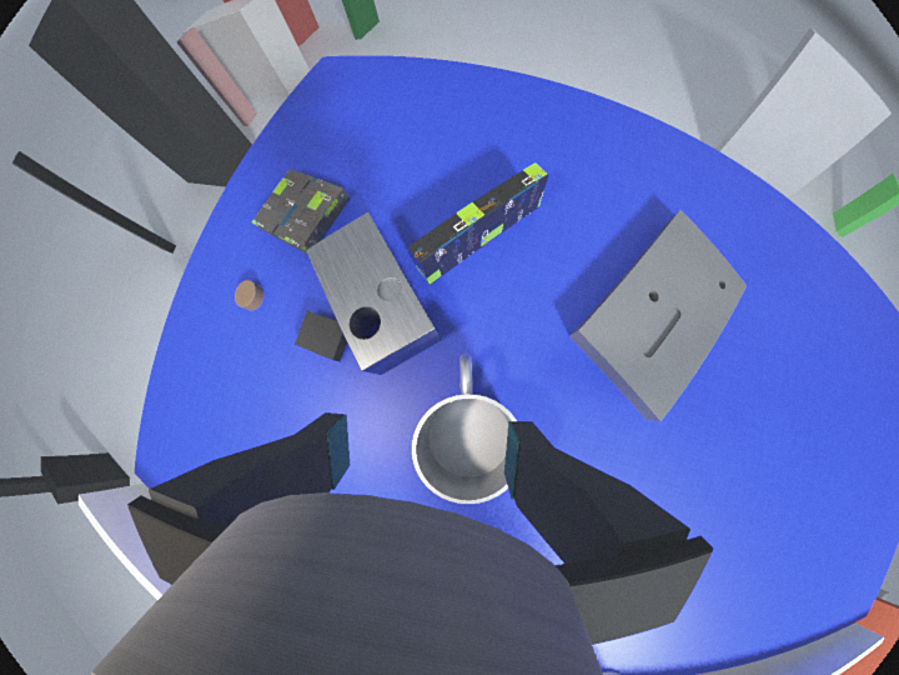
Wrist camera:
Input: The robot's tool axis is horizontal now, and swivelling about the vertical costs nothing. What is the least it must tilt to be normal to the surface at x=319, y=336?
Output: 90°
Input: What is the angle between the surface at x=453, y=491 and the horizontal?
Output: 89°
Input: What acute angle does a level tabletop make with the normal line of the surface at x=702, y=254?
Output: 90°
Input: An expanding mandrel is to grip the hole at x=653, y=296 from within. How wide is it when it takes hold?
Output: 0.5 in
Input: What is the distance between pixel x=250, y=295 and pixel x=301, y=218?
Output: 4.4 in
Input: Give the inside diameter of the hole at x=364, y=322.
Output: 1.2 in
